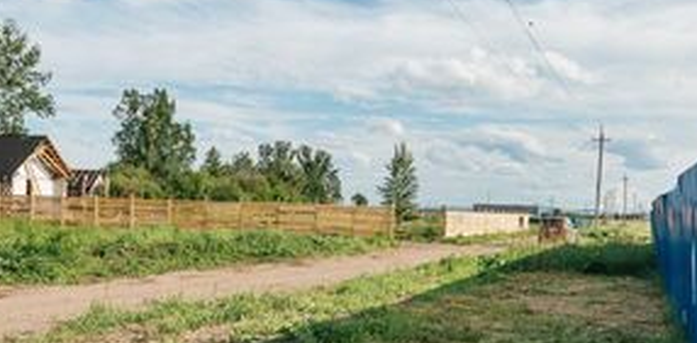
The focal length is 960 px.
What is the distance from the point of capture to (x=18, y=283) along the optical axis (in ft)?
56.6

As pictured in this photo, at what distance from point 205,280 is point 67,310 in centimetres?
544

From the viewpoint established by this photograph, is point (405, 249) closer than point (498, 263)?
No

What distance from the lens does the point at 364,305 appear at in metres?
13.3

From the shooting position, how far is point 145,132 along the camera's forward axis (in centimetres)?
7494

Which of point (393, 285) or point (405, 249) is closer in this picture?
point (393, 285)

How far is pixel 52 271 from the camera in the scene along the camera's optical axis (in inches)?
719

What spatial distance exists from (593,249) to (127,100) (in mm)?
56120

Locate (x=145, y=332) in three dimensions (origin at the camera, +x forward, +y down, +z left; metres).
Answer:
(10.77, 1.76, 2.23)

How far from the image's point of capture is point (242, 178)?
212 ft

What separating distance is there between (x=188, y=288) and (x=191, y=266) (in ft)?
15.8

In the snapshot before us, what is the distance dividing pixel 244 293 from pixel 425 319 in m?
4.52

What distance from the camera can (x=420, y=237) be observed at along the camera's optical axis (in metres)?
41.1

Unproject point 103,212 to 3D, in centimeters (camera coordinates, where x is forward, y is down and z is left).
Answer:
(3782, 158, 949)

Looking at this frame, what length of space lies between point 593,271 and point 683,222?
9.10 meters

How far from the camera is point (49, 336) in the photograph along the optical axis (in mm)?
10362

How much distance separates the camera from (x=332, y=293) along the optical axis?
1532 centimetres

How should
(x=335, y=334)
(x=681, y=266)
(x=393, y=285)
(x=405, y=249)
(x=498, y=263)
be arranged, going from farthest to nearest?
(x=405, y=249), (x=498, y=263), (x=393, y=285), (x=681, y=266), (x=335, y=334)

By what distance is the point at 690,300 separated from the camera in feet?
32.6

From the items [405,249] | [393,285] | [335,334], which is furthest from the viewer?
[405,249]

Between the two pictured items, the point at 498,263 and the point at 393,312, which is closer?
the point at 393,312

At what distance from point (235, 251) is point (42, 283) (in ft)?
26.5

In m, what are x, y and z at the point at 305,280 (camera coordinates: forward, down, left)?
(19.70, 2.20, 0.85)
